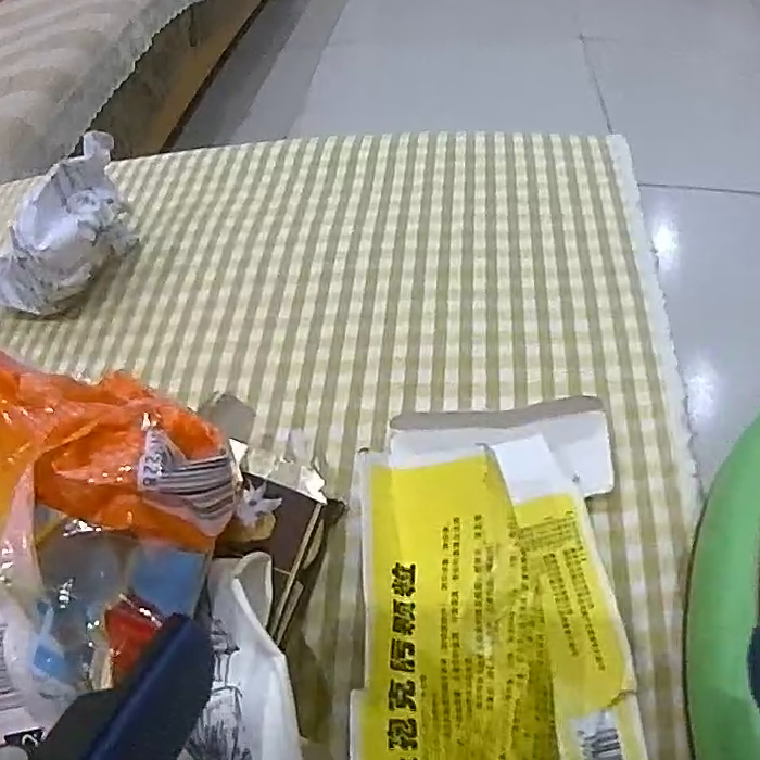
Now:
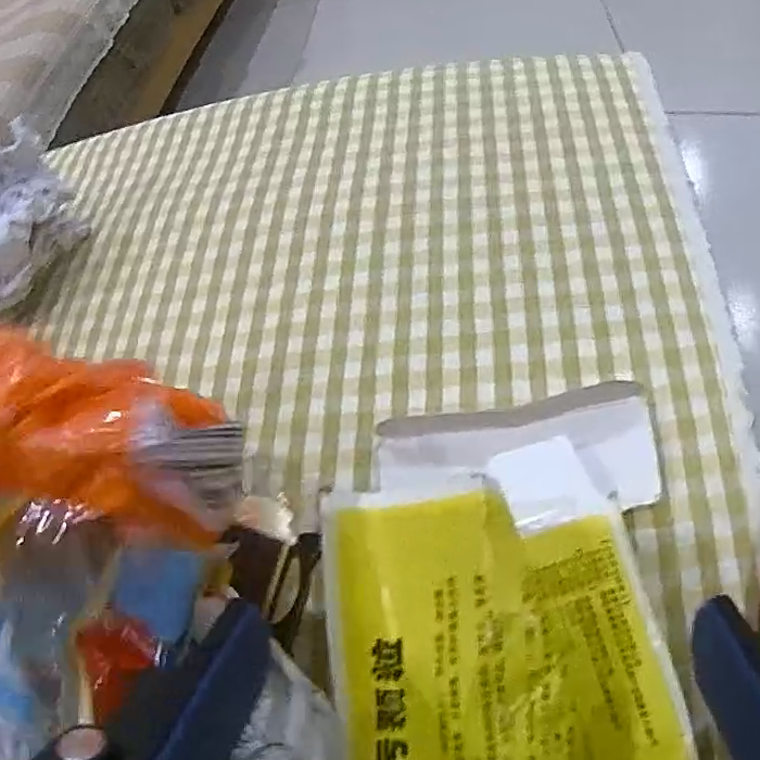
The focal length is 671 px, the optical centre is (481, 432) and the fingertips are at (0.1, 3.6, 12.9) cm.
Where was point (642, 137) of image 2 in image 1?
[617, 209]
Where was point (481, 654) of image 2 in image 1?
[477, 573]
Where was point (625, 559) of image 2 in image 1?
[585, 529]
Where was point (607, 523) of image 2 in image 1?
[571, 500]
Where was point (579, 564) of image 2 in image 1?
[548, 528]
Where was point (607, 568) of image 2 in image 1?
[570, 532]
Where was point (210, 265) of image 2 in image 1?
[249, 281]
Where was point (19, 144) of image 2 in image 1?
[91, 155]
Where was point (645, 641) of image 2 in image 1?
[597, 590]
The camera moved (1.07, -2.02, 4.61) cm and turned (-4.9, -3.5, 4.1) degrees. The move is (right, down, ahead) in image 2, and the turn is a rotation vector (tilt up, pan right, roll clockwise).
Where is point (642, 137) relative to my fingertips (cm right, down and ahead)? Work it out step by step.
Same point in image 1: (617, 209)
Lens distortion: too large to triangulate
Depth ≈ 23.6 cm
Right of the camera ≈ 6.2 cm
Down from the camera ≈ -11.4 cm
From the fingertips = (right, down, depth) − fingertips = (6.2, -11.4, 23.6) − (0.1, 3.6, 12.9) = (6.1, -15.0, 10.7) cm
Between the fingers? no
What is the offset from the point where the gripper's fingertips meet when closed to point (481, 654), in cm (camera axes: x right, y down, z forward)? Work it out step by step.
Same point in image 1: (477, 573)
Lens distortion: small
Corrected for the turn = (477, 573) rotated by (4.9, 3.5, -4.1) degrees = (526, 513)
Parallax in y = 513 − 654 = -141 px
Pixels from centre = 513 − 432 = 81 px
Depth = (focal length × move down − pixels from centre × move ahead) / parallax = (671 × (-2.02) − 81 × 4.61) / (-141) = (-1355.42 − 373.41) / (-141) = -1728.83 / (-141) = 12.3 cm
Right of the camera = (x − centre x) × depth / focal length = (481 − 481) × 12.3 / 671 = 0.0 cm
Down from the camera = (y − centre y) × depth / focal length = (654 − 432) × 12.3 / 671 = 4.1 cm
From the fingertips = (right, down, depth) − fingertips = (0.0, 4.1, 12.3) − (0.1, 3.6, 12.9) = (-0.1, 0.5, -0.6) cm
Between the fingers? yes
